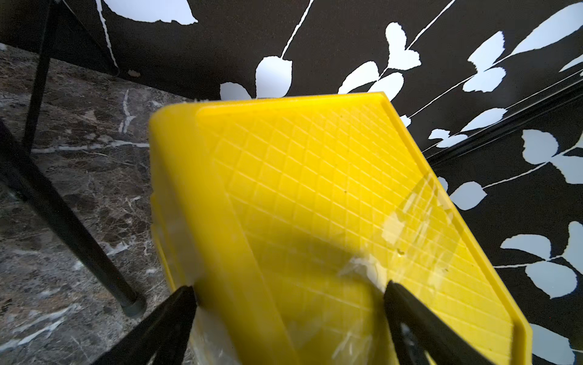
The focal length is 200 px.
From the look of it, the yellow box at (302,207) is 0.092 metres from the camera.
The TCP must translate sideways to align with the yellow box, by 0.007 metres right.
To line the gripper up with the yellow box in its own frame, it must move 0.035 metres up.
